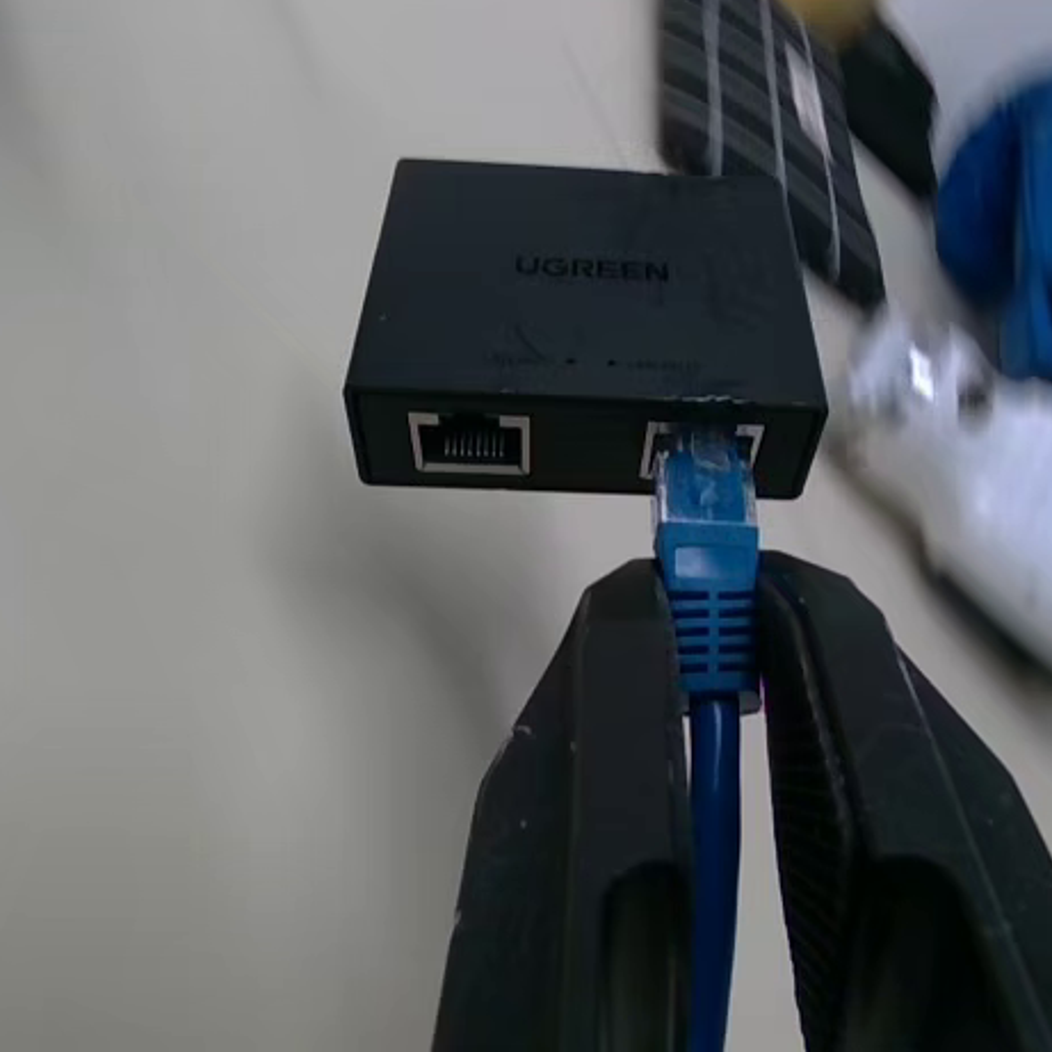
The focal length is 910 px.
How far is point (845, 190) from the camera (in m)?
0.44
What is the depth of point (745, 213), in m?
0.13
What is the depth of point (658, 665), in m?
0.07
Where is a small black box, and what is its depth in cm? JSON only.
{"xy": [580, 300], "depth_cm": 11.4}
